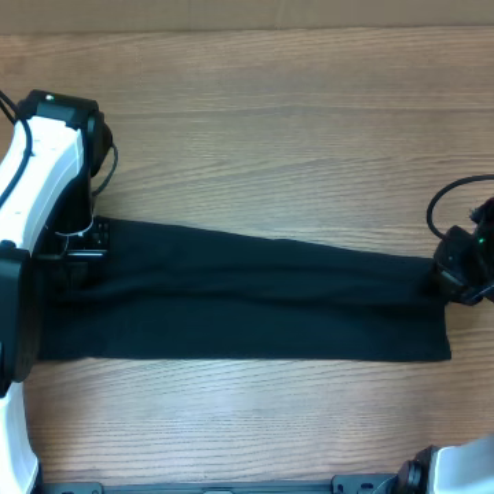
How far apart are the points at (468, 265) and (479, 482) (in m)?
0.257
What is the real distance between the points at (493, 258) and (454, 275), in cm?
5.5
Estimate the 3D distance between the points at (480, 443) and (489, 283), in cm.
21.1
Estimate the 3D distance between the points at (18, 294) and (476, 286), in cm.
53.9
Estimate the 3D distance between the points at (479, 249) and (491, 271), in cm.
2.8
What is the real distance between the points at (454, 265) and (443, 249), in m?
0.023
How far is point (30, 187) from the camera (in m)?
0.551
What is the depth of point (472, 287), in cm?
74.3
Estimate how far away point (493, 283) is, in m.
0.729
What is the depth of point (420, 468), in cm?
70.5
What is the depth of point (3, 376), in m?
0.522
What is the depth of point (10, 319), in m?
0.493
